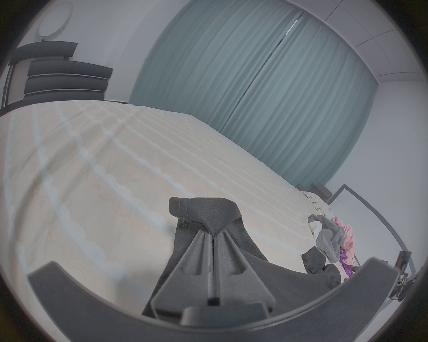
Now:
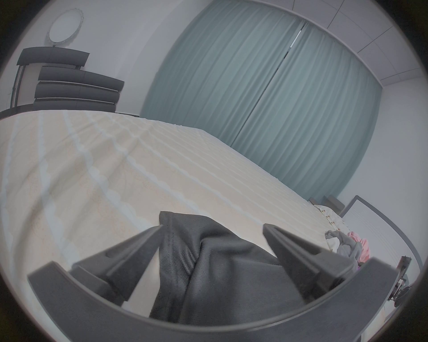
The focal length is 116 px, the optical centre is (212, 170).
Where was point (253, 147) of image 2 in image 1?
[242, 133]
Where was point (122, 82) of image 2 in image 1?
[111, 69]
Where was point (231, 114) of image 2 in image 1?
[221, 100]
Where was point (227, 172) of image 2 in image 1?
[209, 154]
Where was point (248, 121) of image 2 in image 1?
[238, 107]
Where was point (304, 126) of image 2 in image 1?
[294, 114]
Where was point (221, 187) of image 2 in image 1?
[200, 166]
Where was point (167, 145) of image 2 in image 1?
[152, 129]
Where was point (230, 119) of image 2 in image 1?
[220, 104]
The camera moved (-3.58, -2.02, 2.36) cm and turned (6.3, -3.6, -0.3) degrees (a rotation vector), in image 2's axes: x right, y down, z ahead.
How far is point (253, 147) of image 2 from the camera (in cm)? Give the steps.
Match in image 1: (242, 133)
Lens distortion: small
With the camera's turn undone = (242, 133) rotated by (-6.3, 3.6, 0.3) degrees = (249, 146)
Parallax in x = 249 - 253 = -4 px, too small to triangulate
Estimated depth ≈ 133.8 cm
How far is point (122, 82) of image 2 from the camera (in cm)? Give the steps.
Match in image 1: (111, 69)
Lens distortion: too large to triangulate
Estimated depth ≈ 114.4 cm
